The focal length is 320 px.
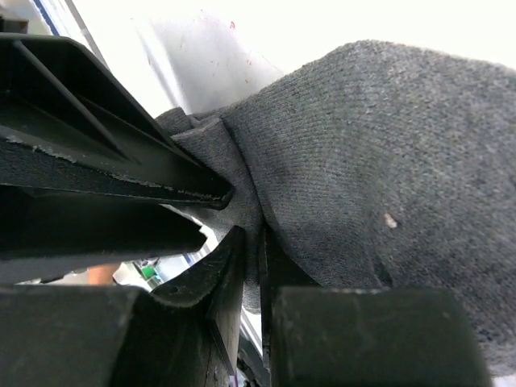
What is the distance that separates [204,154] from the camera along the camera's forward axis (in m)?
0.121

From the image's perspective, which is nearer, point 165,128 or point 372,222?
point 372,222

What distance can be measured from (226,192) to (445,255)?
0.077 meters

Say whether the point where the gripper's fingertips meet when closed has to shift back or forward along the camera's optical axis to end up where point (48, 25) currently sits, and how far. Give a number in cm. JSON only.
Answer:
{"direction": "forward", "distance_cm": 10.6}

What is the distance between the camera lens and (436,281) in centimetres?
6.8

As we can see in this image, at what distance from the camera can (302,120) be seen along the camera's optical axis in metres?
0.086

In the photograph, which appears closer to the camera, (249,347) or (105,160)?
(105,160)

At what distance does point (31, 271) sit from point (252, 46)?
0.323ft

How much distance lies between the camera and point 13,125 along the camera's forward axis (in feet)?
0.282

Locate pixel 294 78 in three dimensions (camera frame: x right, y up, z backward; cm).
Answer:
(0.8, 3.0, -8.4)

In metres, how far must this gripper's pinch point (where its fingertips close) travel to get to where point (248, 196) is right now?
0.028

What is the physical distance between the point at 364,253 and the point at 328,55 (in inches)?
2.04

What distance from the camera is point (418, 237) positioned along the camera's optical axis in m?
0.067

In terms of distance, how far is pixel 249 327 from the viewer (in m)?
0.296

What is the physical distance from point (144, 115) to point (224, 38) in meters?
0.041

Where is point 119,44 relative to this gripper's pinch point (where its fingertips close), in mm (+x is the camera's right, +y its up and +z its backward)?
(-78, 103, -31)

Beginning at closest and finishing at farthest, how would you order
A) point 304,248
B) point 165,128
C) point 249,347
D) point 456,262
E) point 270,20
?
point 456,262 < point 270,20 < point 304,248 < point 165,128 < point 249,347

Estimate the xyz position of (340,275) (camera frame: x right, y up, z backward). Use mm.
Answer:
(24, -26, -98)

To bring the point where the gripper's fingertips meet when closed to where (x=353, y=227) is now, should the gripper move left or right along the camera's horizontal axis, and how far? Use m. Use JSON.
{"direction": "right", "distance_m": 0.029}

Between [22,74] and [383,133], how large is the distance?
0.105m

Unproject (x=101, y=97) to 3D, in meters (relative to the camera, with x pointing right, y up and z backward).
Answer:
(-0.060, 0.035, -0.116)

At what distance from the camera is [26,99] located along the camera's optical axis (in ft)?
0.319

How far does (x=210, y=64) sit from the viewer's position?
11.9 cm

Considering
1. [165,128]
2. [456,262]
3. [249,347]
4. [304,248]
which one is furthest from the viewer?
[249,347]

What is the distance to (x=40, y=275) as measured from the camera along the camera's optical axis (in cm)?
10.2

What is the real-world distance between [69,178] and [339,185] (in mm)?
74
